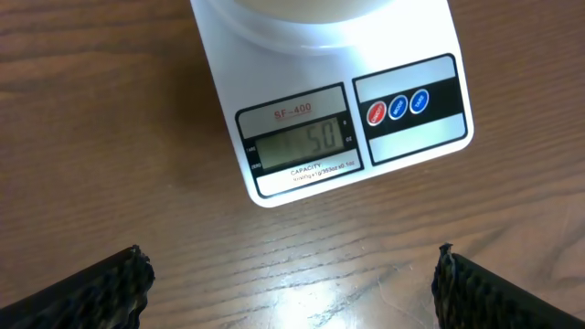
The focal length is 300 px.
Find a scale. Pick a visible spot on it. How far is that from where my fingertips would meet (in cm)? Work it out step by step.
Where the fingertips would meet: at (291, 270), depth ≈ 9.5 cm
Scale: at (342, 91), depth ≈ 17.7 cm
Ahead = object depth − fingertip depth = 17.7 − 9.5 = 8.2 cm
Right of the fingertips ≈ 2.9 cm
Down from the fingertips ≈ -7.8 cm
Straight-line distance = √(ahead² + right² + down²) = √(8.2² + 2.9² + (-7.8)²) = 11.7 cm
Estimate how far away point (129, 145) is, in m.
0.186
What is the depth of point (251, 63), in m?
0.169
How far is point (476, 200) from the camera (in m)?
0.207
